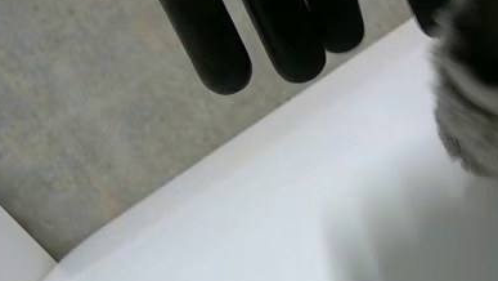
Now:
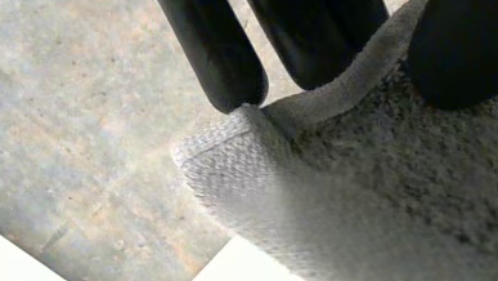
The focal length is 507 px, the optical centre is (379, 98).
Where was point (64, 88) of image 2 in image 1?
[24, 28]
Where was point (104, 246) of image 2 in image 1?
[36, 176]
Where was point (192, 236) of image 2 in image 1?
[116, 184]
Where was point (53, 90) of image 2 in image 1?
[13, 29]
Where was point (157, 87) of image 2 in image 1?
[108, 44]
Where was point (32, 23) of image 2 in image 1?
out of view
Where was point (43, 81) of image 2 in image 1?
[5, 19]
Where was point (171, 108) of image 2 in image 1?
[117, 66]
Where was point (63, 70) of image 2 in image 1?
[25, 12]
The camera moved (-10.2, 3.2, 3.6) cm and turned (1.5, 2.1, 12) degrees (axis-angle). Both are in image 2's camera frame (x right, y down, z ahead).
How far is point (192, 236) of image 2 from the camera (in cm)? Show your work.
Match in image 1: (116, 184)
Lens distortion: small
With the camera's turn undone = (116, 184) rotated by (-1.5, -2.1, -12) degrees = (116, 256)
Parallax in x = 116 - 192 = -76 px
Pixels from centre = 116 - 379 = -263 px
Depth = (focal length × move right - pixels from centre × move ahead) / parallax = (507 × (-10.2) - (-263) × 3.6) / (-76) = (-5171.4 - (-946.8)) / (-76) = -4224.6 / (-76) = 55.6 cm
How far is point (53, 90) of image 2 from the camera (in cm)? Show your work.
Match in image 1: (13, 29)
Lens distortion: too large to triangulate
Depth ≈ 49.9 cm
